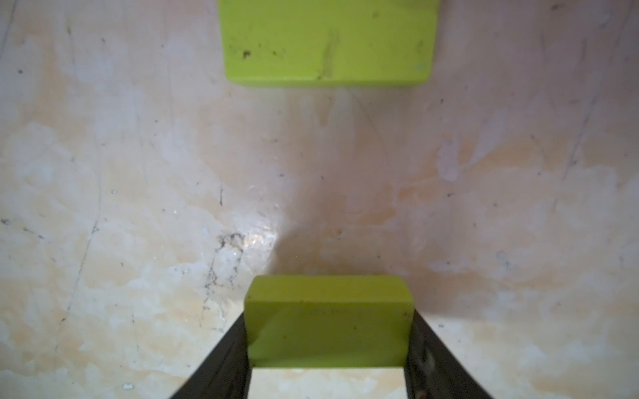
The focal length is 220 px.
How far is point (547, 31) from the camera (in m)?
0.070
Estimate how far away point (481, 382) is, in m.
0.112
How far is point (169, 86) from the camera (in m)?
0.085
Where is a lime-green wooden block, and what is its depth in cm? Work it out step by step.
Position in the image: (318, 320)
Opposite edges: (245, 321), (411, 321)
Span in pixels = 411 - 245 = 166 px
True span ≈ 6.0 cm
Depth = focal length · true span / span in pixels = 220 · 6.0 / 166 = 8.0 cm
